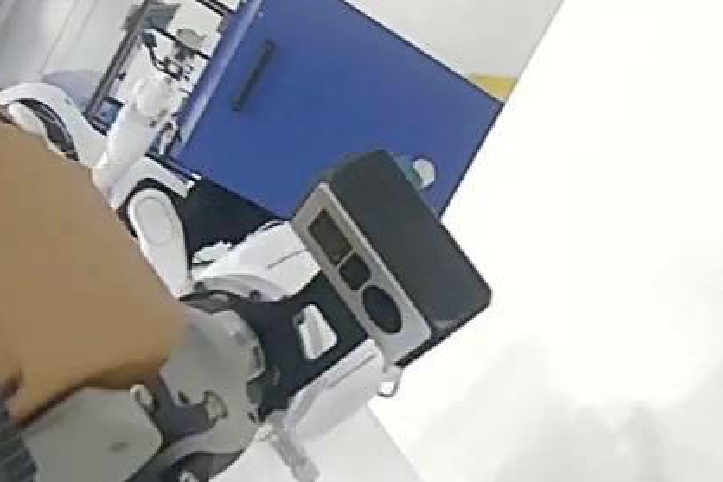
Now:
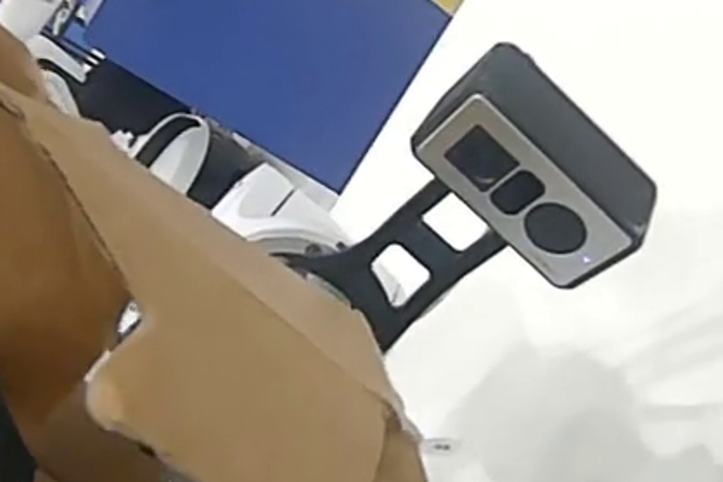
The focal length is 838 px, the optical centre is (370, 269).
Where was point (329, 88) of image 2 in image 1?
hidden
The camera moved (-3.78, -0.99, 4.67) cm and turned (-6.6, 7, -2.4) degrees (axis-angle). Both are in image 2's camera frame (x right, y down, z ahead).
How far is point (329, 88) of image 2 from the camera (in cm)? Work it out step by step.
Match in image 1: hidden, so can't triangulate
Depth by eye ≈ 154.4 cm
